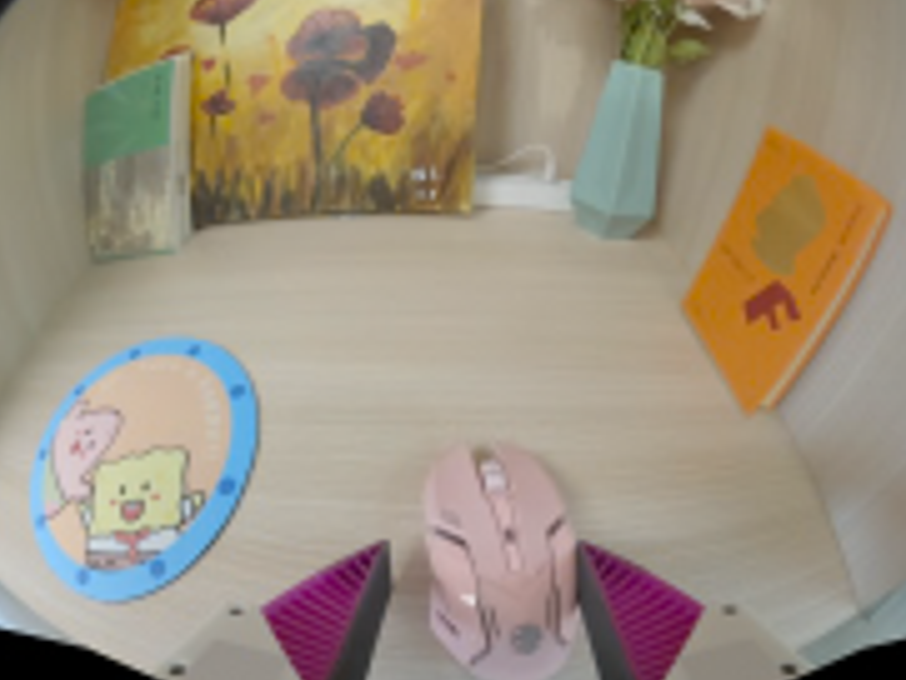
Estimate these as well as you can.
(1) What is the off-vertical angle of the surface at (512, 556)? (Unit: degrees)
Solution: About 88 deg
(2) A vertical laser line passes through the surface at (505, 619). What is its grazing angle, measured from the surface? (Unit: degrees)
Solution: About 63 deg
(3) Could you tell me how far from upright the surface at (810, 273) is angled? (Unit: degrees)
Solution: About 6 deg
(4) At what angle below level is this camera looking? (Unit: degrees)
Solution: About 40 deg
